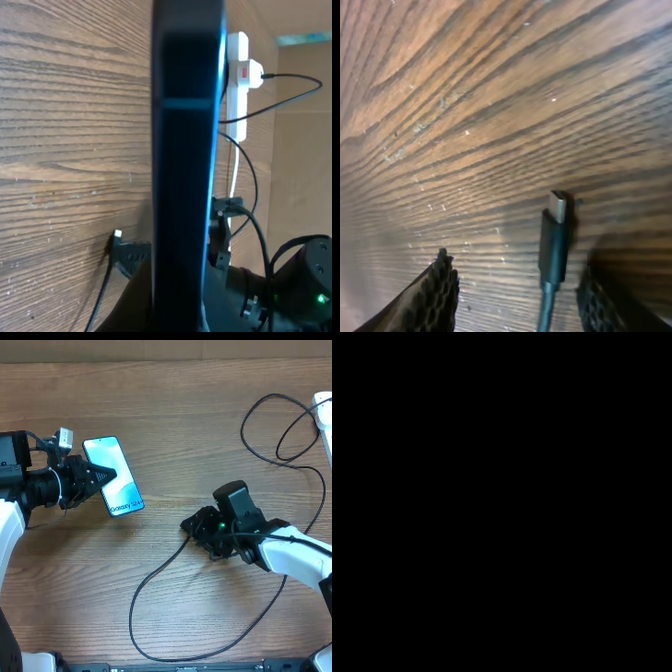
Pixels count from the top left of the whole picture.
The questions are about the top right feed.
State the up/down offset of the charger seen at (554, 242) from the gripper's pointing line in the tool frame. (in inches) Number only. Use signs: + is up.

+0.4

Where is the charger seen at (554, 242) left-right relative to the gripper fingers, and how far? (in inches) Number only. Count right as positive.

+0.4

